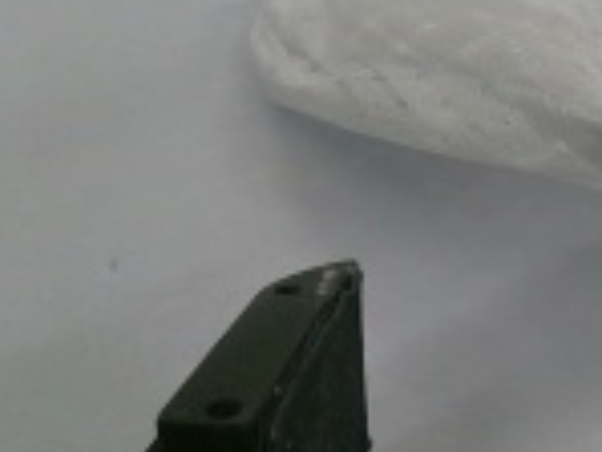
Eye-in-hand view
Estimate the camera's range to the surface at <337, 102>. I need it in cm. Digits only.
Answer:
16.1
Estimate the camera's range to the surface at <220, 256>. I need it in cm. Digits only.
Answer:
15.8
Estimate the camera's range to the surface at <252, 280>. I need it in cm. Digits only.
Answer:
15.5
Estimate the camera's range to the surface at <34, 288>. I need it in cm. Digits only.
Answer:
15.5
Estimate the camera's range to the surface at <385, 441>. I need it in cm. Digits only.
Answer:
14.0
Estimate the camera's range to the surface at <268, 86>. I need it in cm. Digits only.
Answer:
17.1
